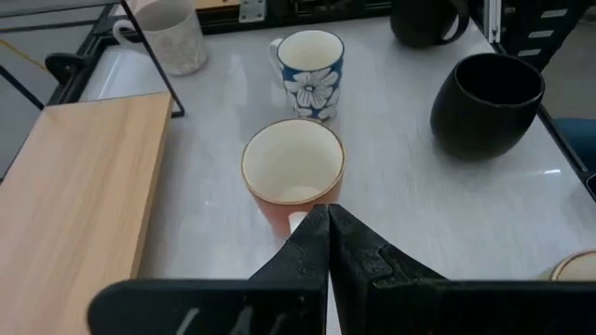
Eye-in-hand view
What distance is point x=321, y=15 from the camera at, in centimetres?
Depth: 58.5 centimetres.
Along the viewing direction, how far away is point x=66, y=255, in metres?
Somewhere near 0.313 metres.
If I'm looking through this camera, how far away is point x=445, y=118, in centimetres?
Somewhere near 34.3 centimetres.
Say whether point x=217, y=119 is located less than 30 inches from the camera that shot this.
Yes
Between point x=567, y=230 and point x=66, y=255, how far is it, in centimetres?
About 54.3 centimetres, straight-line.
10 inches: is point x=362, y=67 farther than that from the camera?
Yes
